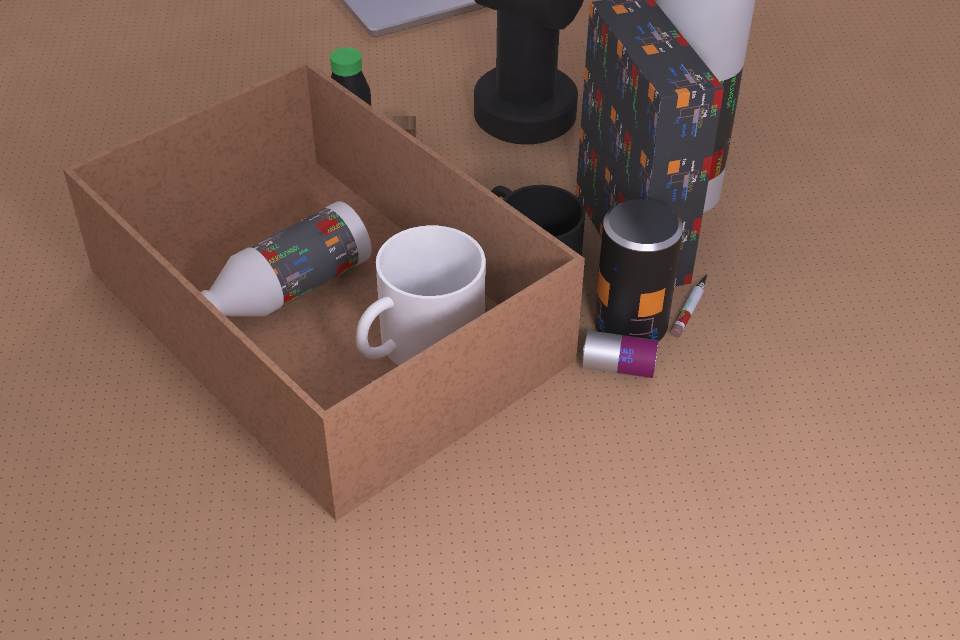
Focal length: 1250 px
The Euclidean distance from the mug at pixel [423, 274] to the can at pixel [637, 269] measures 197 millimetres.
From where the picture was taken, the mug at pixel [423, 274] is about 1115 millimetres away.
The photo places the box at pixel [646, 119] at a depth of 1038 millimetres.
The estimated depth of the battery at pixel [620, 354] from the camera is 1061 millimetres.
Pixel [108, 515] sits 973 millimetres from the camera.
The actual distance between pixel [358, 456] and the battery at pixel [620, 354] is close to 252 millimetres.
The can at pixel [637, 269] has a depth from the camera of 1034 millimetres.
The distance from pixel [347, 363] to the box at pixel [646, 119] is 328 millimetres.
